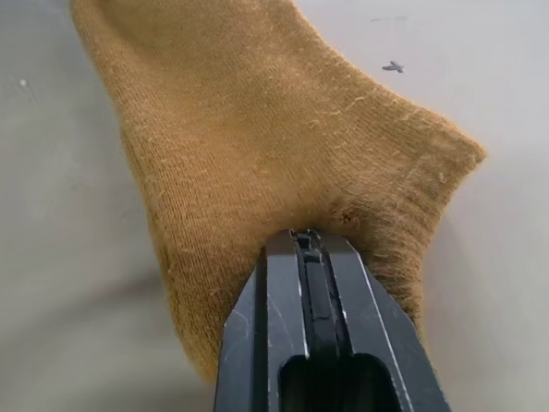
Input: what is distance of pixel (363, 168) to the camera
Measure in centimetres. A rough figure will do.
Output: ~10 centimetres
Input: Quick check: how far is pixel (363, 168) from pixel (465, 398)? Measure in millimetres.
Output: ~61 millimetres
